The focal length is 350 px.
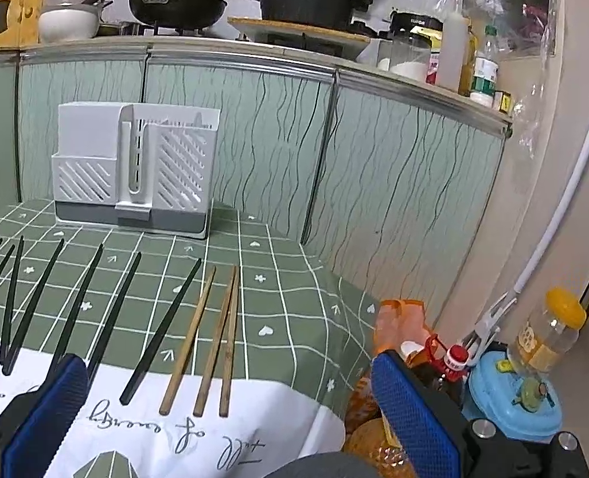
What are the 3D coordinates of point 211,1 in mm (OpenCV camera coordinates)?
(-218, -747, 897)

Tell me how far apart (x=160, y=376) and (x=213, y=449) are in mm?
82

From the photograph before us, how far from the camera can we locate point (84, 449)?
17.9 cm

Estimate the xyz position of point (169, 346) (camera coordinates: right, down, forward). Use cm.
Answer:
(-11.6, 10.1, 30.6)

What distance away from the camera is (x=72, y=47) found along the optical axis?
2.302ft

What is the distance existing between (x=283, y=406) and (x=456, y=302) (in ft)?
2.384

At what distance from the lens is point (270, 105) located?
0.763 meters

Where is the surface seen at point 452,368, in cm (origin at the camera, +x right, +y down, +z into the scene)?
(31.3, 23.7, 59.5)

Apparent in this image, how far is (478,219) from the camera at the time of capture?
82.1cm

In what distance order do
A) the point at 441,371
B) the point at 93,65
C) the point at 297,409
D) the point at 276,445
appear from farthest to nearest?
the point at 93,65 > the point at 441,371 > the point at 297,409 > the point at 276,445

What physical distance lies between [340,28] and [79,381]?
1.062m

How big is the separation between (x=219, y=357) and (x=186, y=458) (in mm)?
113

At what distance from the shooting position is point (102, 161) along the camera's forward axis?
42.8cm

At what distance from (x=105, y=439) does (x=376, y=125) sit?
0.754 metres

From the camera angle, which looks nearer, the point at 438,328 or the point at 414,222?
the point at 414,222

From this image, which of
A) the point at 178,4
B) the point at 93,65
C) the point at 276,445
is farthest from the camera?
the point at 178,4

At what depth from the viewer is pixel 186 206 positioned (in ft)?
1.586

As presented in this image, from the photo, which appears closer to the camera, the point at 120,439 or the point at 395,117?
the point at 120,439

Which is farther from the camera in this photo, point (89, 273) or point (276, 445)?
point (89, 273)

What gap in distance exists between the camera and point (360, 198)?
2.687 feet

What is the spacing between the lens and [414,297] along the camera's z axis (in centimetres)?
91.7

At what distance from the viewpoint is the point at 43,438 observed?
0.199 feet

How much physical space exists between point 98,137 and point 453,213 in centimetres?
78.1
